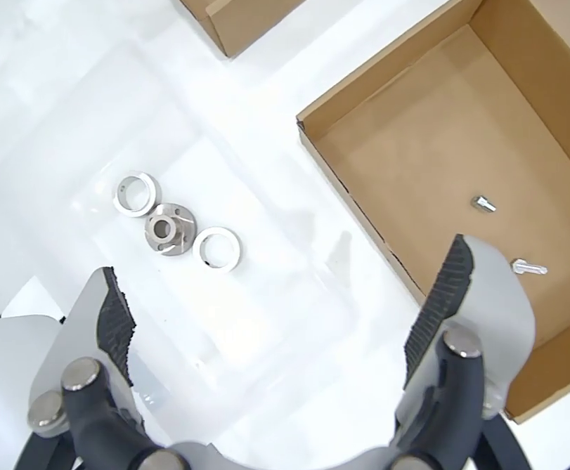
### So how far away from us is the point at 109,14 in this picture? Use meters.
about 0.378 meters

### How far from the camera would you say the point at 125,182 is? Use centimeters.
about 36.4 centimeters

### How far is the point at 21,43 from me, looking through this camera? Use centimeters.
about 39.0 centimeters

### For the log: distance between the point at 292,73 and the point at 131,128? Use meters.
about 0.184 meters

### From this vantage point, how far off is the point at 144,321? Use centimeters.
about 37.3 centimeters

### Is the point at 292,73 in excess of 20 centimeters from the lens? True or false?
true

